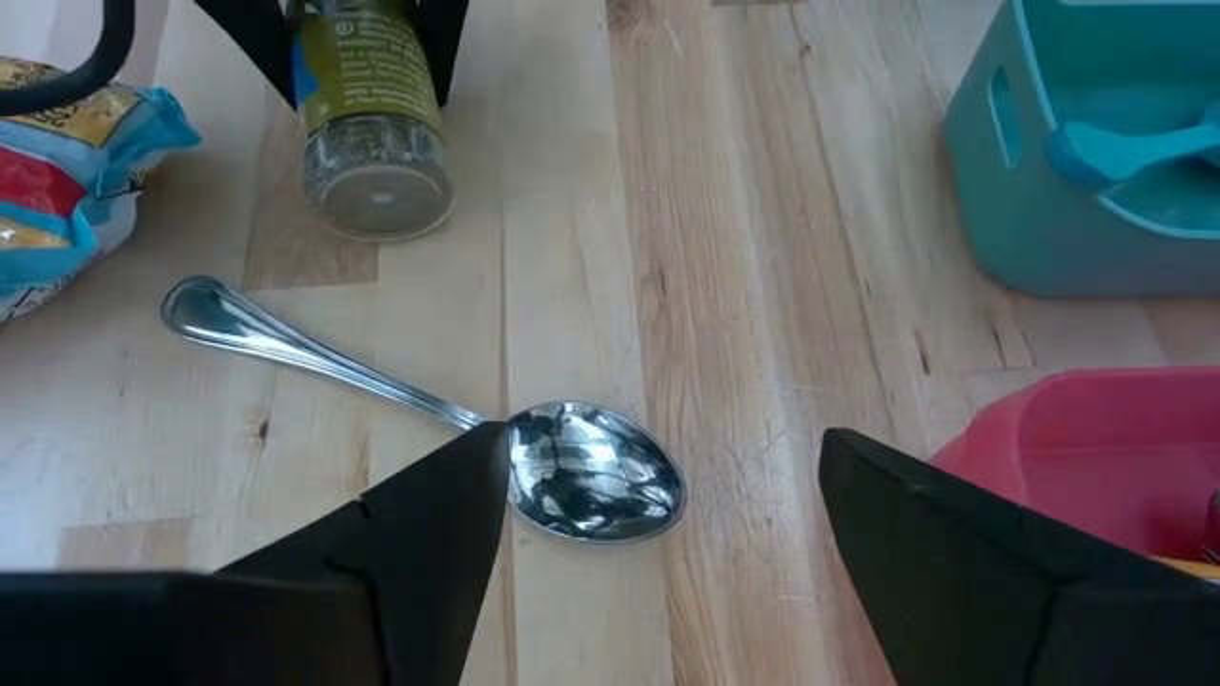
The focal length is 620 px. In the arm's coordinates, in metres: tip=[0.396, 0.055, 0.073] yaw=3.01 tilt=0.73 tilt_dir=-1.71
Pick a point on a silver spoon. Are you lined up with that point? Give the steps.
Silver spoon: pixel (588, 473)
Going straight down, the gripper lands at: (648, 499)
Offset right in the picture ≈ -0.017 m
Offset up in the picture ≈ 0.008 m
Picture right, in the arm's axes = (cos(yaw), sin(yaw)) = (cos(3.01), sin(3.01)) = (-0.991, 0.131)
Picture up, in the arm's axes = (-sin(yaw), cos(yaw)) = (-0.131, -0.991)
Move = offset right × picture right + offset up × picture up = -0.017 × (-0.991, 0.131) + 0.008 × (-0.131, -0.991) = (0.016, -0.010) m
Target = tip + move = (0.396, 0.055) + (0.016, -0.010) = (0.412, 0.045) m
Distance to move = √(0.016² + (-0.010)²) = 0.019 m
Lined up (within 0.02 m)? 0.019 < 0.02, so yes
